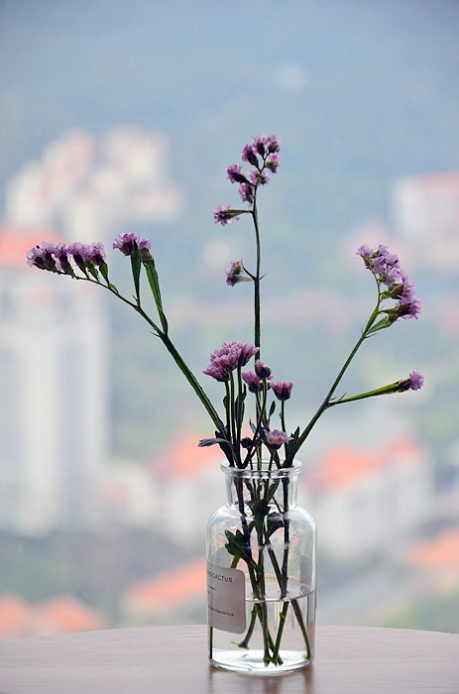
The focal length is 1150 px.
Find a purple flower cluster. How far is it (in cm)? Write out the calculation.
Location: (253, 175)
Edge pixels: (221, 224), (275, 135)
Apparent size = √((275 − 221)² + (224 − 135)²) = 104 px
Actual size ≈ 7.1 cm
Distance from the camera = focal length × actual size ÷ apparent size = 1150 × 7.1 ÷ 104 = 78.5 cm
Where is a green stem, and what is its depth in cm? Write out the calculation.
Location: (258, 281)
Edge pixels: (254, 197), (258, 358)
Apparent size = √((258 − 254)² + (358 − 197)²) = 161 px
Actual size ≈ 10.9 cm
Distance from the camera = focal length × actual size ÷ apparent size = 1150 × 10.9 ÷ 161 = 77.9 cm
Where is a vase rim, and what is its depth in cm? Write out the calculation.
Location: (264, 471)
Edge pixels: (220, 469), (301, 469)
Apparent size = 301 − 220 = 81 px
Actual size ≈ 5.3 cm
Distance from the camera = focal length × actual size ÷ apparent size = 1150 × 5.3 ÷ 81 = 75.2 cm
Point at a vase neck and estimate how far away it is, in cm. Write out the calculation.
Location: (261, 488)
Edge pixels: (226, 489), (296, 486)
Apparent size = √((296 − 226)² + (489 − 486)²) = 70 px
Actual size ≈ 4.7 cm
Distance from the camera = focal length × actual size ÷ apparent size = 1150 × 4.7 ÷ 70 = 77.2 cm
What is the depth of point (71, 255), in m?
0.76
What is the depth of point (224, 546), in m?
0.77
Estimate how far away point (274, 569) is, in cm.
75.7
